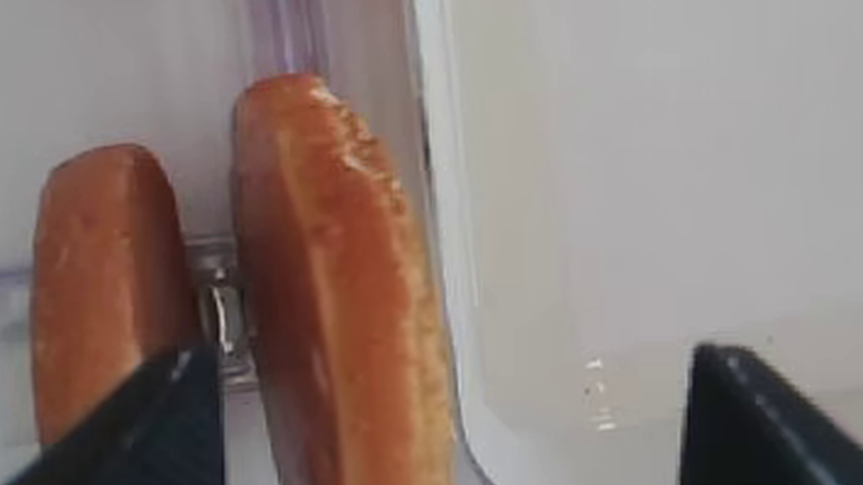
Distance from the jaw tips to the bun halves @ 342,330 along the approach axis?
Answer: 5.1 cm
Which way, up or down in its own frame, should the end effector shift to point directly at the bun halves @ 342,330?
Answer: down
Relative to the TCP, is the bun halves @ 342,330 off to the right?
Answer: no
